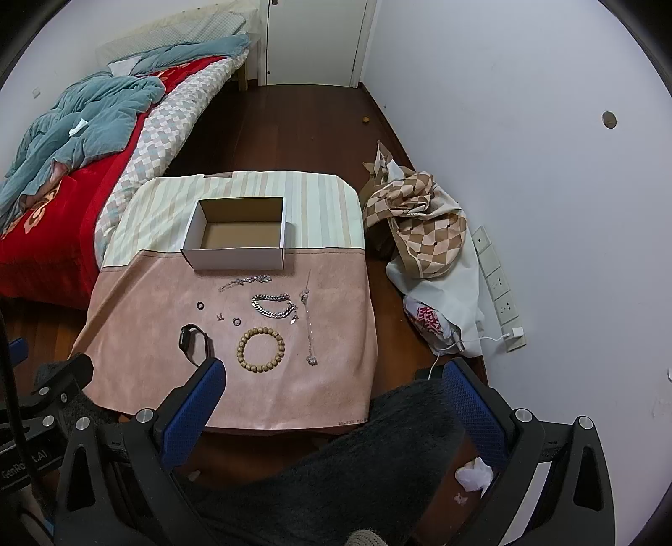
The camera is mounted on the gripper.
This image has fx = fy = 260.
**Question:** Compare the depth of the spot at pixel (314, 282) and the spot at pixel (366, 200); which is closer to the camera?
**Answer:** Weighing the spot at pixel (314, 282) against the spot at pixel (366, 200) for camera distance, the nearer is the spot at pixel (314, 282).

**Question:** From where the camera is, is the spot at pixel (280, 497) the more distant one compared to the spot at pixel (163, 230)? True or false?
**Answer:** false

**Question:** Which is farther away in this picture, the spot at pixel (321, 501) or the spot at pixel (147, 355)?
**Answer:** Between the spot at pixel (321, 501) and the spot at pixel (147, 355), the one lying at greater depth is the spot at pixel (147, 355).

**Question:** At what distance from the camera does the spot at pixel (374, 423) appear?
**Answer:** The distance between the camera and the spot at pixel (374, 423) comes out to 34.2cm.

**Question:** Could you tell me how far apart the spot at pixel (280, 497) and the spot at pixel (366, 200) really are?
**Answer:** The segment joining the spot at pixel (280, 497) and the spot at pixel (366, 200) has a length of 98.2cm.

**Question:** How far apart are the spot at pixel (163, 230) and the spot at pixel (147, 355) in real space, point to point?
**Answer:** The distance from the spot at pixel (163, 230) to the spot at pixel (147, 355) is 25.1cm.

